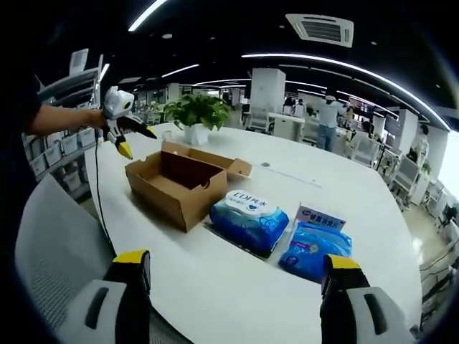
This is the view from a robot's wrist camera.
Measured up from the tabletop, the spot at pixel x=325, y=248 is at 58 mm.
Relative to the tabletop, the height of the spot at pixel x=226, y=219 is 39 mm.
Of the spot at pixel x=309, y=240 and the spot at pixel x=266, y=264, the spot at pixel x=266, y=264 is lower.
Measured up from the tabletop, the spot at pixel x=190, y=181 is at 17 mm.
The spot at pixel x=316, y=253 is 48 mm above the tabletop.
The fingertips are 137 mm off the tabletop.
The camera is 250 mm above the tabletop.
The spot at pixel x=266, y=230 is 56 mm above the tabletop.
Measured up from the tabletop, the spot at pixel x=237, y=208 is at 68 mm.
